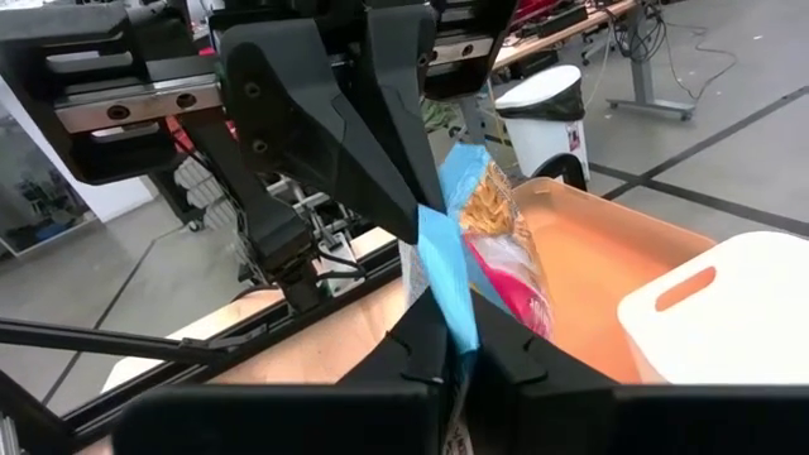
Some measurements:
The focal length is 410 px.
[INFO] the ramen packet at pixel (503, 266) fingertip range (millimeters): 24
